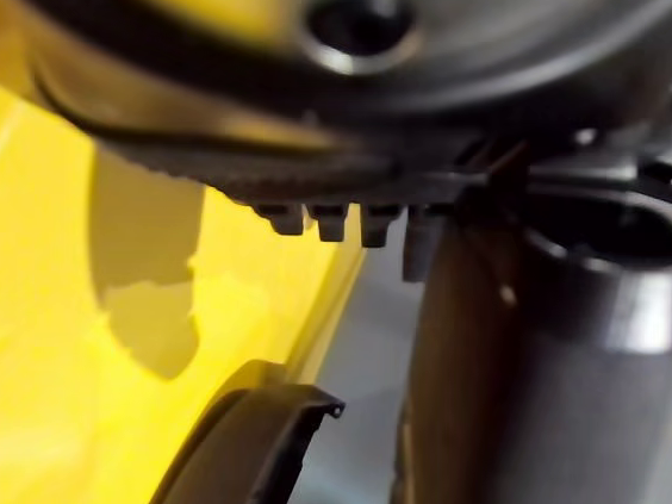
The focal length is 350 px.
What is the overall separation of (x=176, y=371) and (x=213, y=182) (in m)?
0.132

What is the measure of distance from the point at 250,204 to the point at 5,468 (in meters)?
0.119

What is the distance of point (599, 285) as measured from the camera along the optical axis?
0.038m

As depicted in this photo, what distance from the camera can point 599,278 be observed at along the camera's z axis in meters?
0.038

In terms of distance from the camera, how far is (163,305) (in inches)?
5.98

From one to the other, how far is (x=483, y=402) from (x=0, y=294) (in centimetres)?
12.5

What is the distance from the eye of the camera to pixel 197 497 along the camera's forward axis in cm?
16.7

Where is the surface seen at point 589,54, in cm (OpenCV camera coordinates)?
(3.0, -2.3, 4.1)

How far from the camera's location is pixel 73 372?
4.90 inches

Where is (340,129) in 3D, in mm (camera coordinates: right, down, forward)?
(1, -16, 48)

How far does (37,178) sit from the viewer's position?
0.102 metres

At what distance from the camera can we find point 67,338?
0.120 meters

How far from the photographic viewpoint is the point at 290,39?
0.144 feet

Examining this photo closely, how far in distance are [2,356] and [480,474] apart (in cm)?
13.0

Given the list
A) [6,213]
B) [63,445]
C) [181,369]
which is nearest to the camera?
[6,213]

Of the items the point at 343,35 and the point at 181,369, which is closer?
the point at 343,35

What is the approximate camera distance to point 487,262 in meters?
0.047

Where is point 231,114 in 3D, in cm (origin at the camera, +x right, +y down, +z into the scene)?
(-1.4, -1.8, 4.9)

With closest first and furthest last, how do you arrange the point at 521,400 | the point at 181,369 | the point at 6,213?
the point at 521,400, the point at 6,213, the point at 181,369

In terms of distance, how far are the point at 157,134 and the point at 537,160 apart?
5.5 centimetres

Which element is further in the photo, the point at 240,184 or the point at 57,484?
the point at 57,484

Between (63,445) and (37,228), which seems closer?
(37,228)

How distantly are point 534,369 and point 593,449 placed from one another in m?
0.012
